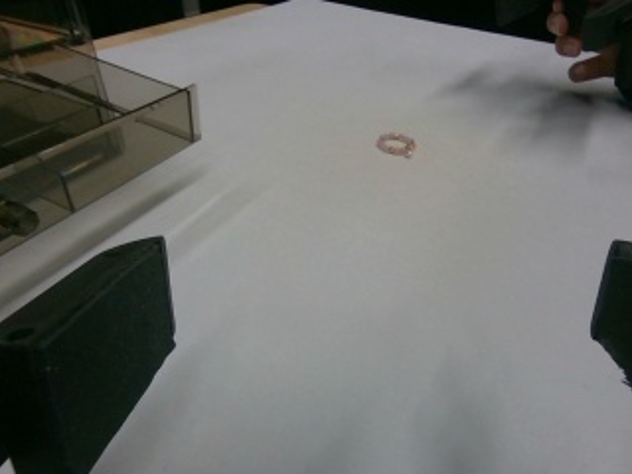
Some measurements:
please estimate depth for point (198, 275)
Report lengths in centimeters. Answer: 20.2cm
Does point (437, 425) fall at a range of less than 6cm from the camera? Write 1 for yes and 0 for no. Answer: 0
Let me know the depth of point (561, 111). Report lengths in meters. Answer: 0.362m
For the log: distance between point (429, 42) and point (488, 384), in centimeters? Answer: 45.1cm
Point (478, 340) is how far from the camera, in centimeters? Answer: 17.7cm
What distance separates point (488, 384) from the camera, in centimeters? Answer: 16.1cm
